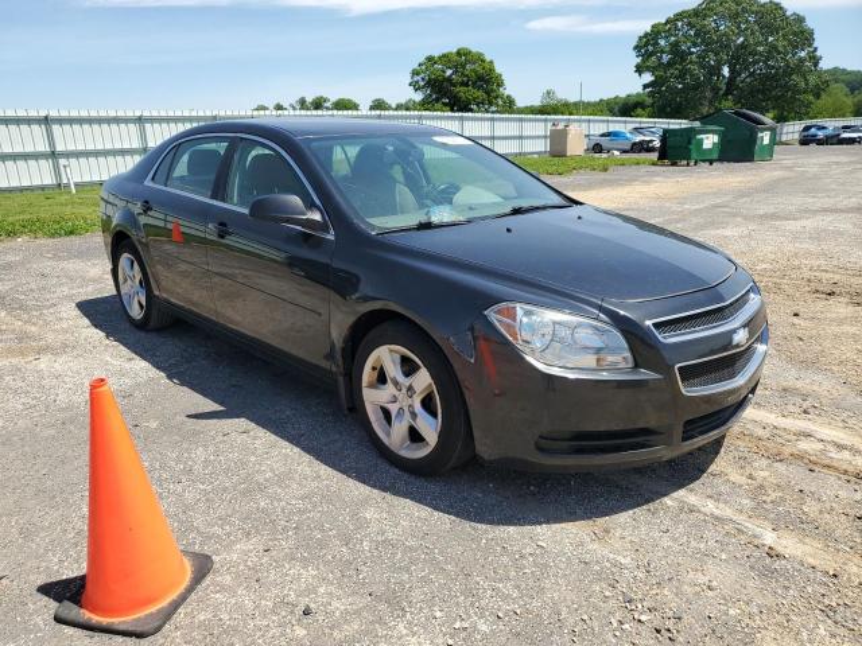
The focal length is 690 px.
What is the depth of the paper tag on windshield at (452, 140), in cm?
466.0
